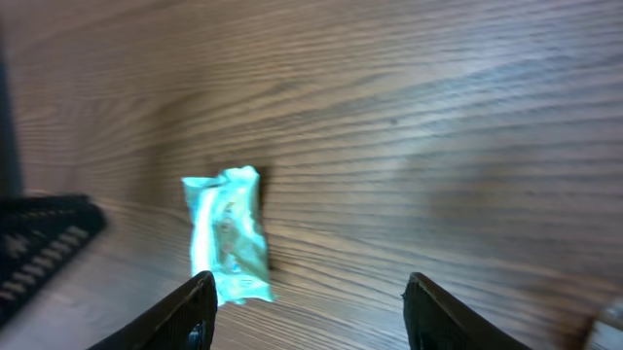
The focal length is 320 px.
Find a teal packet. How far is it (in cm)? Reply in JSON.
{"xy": [228, 243], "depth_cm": 27.0}
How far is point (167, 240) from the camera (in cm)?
34.5
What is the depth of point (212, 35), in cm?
28.2
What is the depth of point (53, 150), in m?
0.44
